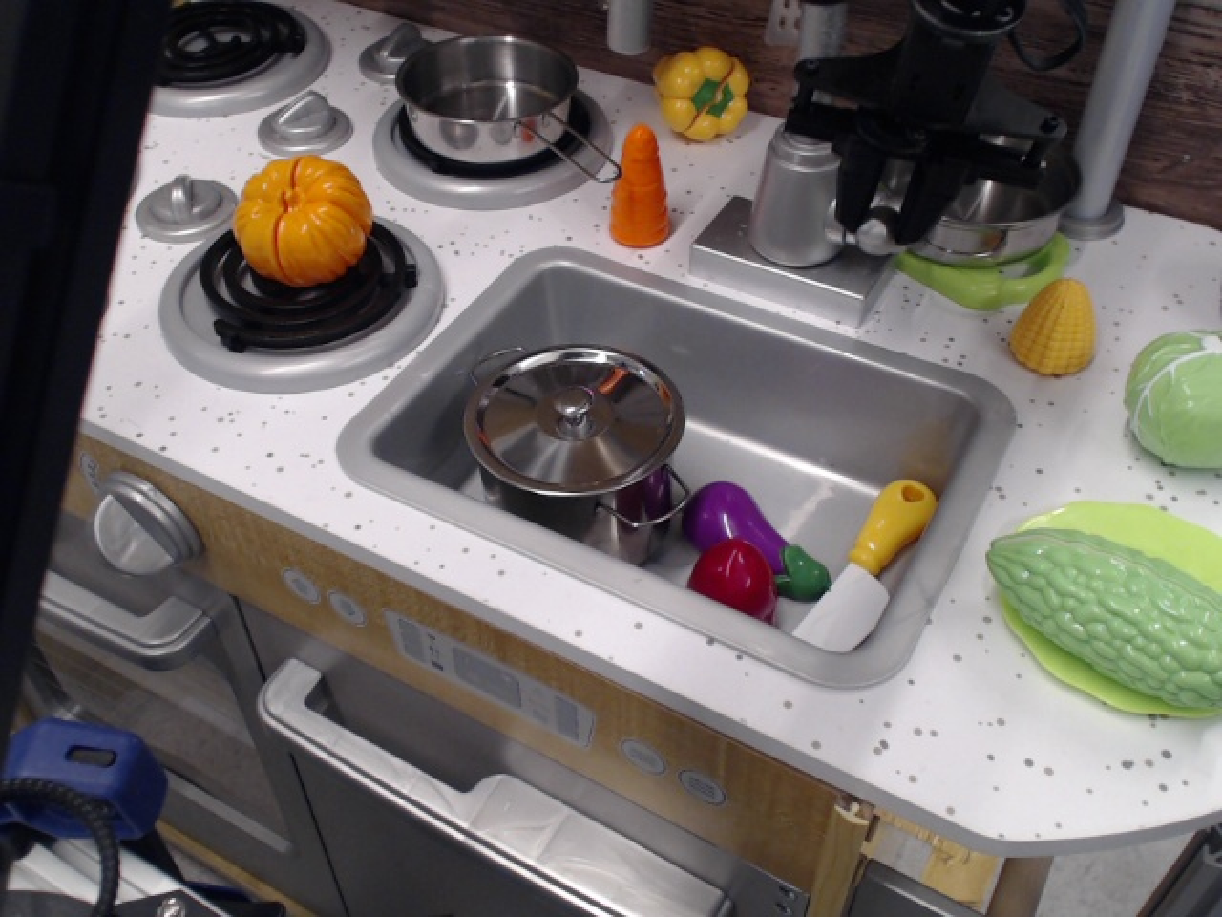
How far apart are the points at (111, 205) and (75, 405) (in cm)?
3.0
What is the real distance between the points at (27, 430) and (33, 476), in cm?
0.8
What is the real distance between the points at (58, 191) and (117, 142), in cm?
1.0
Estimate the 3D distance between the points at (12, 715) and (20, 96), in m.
0.098
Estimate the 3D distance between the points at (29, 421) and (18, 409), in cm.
0.3
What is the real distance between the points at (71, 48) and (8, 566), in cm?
7.5
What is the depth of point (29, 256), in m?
0.151
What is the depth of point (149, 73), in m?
0.152
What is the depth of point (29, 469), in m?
0.166
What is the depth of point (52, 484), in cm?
17.0
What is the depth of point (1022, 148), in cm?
45.3
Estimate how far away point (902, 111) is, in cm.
43.6
